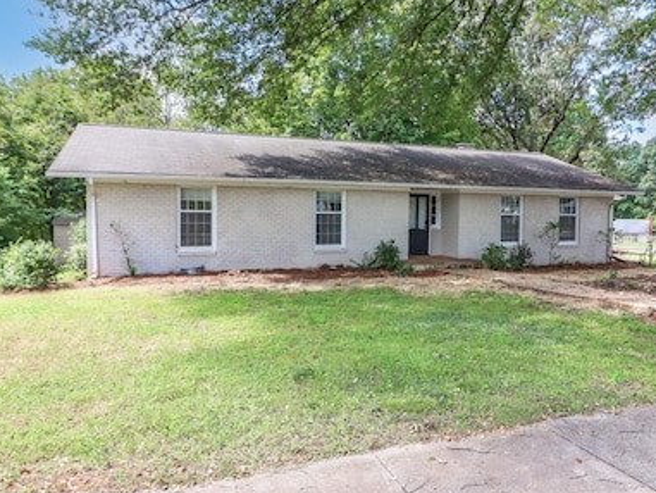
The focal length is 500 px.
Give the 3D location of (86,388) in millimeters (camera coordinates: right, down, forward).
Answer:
(-2115, 1246, 4572)

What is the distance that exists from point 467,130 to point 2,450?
1664 cm

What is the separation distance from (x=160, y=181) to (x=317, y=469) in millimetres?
10000

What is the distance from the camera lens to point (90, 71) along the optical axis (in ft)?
35.0

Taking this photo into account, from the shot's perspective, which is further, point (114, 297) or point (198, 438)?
point (114, 297)

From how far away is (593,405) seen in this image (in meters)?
4.10

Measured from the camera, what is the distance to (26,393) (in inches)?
176

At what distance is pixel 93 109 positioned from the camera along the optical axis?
935 inches

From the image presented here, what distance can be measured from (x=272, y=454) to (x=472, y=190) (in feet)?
41.2

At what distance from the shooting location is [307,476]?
307cm

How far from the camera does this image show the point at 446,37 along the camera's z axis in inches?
500

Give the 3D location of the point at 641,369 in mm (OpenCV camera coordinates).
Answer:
(3213, 1252, 5004)

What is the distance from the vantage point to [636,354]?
557cm

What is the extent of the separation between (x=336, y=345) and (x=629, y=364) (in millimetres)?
3151

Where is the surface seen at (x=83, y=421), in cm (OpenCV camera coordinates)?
(-182, 130, 388)

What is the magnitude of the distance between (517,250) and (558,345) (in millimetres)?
9538

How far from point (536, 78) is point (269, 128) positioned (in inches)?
536

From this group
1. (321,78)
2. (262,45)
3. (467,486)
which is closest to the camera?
(467,486)

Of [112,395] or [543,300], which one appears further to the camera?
[543,300]

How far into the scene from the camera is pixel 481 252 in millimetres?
15299

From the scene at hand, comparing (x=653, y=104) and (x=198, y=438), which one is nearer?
(x=198, y=438)

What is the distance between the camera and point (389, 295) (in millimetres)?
9497

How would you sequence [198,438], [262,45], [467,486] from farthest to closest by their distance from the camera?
[262,45] → [198,438] → [467,486]
